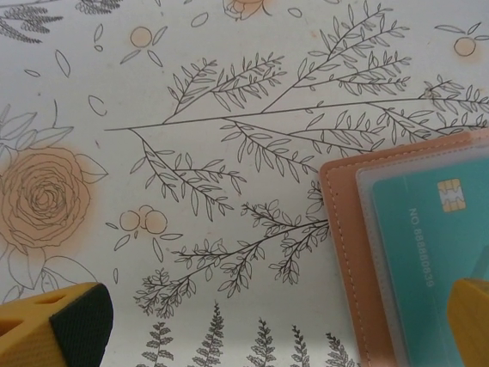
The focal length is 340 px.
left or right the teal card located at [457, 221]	right
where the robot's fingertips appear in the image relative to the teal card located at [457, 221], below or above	below
